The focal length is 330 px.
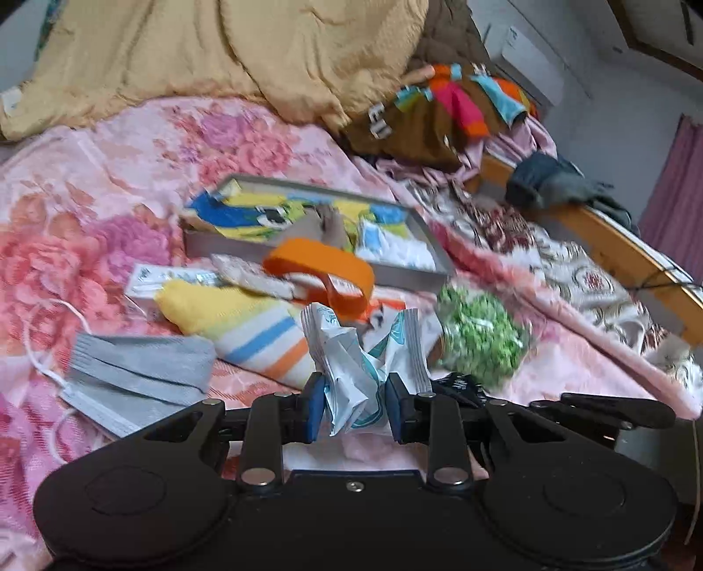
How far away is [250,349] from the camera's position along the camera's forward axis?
221 millimetres

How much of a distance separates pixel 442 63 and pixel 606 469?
41.51 inches

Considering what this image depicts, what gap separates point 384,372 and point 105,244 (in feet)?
1.01

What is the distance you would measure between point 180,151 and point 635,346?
0.88 m

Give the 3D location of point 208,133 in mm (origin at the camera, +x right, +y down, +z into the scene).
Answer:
(-322, -370, 598)

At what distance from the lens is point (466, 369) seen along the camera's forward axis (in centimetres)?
33.2

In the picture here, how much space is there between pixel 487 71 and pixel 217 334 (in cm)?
105.2

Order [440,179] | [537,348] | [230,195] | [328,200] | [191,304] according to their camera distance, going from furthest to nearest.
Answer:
[440,179] → [328,200] → [230,195] → [537,348] → [191,304]

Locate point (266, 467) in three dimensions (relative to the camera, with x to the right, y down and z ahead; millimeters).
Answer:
(-19, 35, 63)

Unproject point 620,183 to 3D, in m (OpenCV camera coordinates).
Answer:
(2.263, -1.020, 1.986)

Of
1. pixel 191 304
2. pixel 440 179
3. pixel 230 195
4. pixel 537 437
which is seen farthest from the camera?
pixel 440 179

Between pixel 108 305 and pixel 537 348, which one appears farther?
pixel 537 348

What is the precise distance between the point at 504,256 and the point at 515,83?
5.858ft

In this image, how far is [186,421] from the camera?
8.2 cm

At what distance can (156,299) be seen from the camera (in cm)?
21.1

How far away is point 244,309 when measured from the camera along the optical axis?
0.24 meters

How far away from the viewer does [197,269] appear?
284mm

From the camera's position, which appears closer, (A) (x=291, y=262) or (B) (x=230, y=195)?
(A) (x=291, y=262)

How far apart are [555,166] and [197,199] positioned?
0.69 metres

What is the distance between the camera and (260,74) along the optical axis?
683 mm

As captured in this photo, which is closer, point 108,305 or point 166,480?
point 166,480

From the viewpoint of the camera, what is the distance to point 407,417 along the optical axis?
10.4cm

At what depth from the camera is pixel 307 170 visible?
26.66 inches
